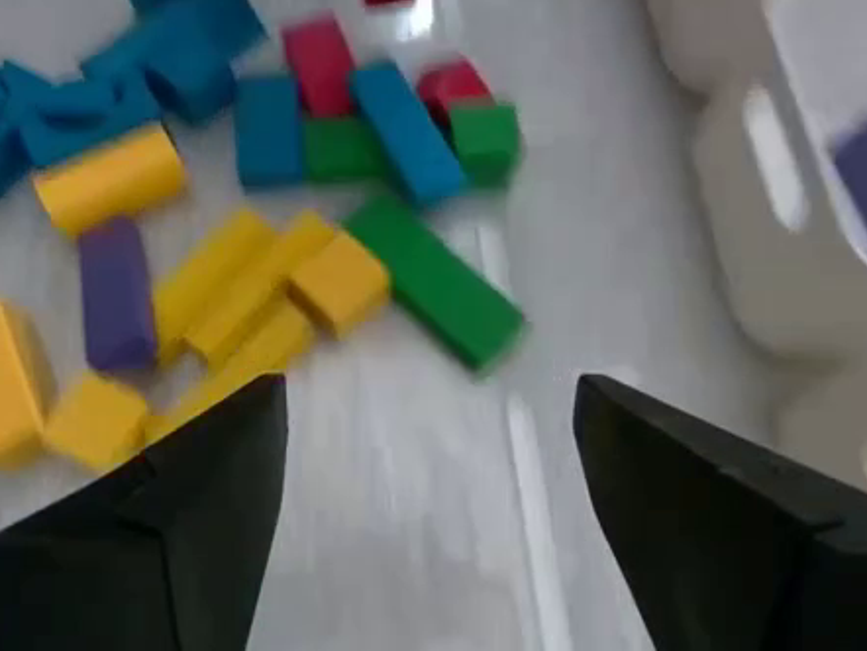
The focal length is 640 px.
- lens-to-yellow bar block at 122,177 distance: 27.3 centimeters
- lens-to-green bar at 446,295 distance: 26.5 centimeters
- lens-to-blue bar block at 424,159 distance: 27.5 centimeters
- the green bar at 446,295 breadth: 3.1 centimeters
- breadth of the yellow bar block at 122,177: 3.0 centimeters
- the green bar at 446,295 longest visible dimension: 8.7 centimeters
- gripper opening for the blue bar block at 424,159: 2.4 centimeters
